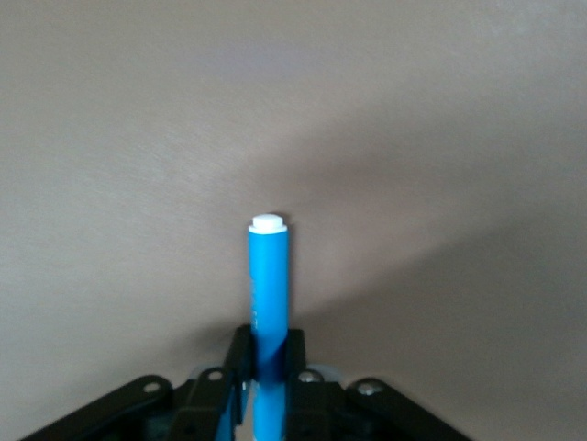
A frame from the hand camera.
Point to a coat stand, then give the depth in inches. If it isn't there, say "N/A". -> N/A
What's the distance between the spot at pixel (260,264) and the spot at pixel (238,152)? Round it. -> Roughly 2 inches in a straight line.
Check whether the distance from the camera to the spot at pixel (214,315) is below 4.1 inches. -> No
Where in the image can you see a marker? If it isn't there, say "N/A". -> (268,294)
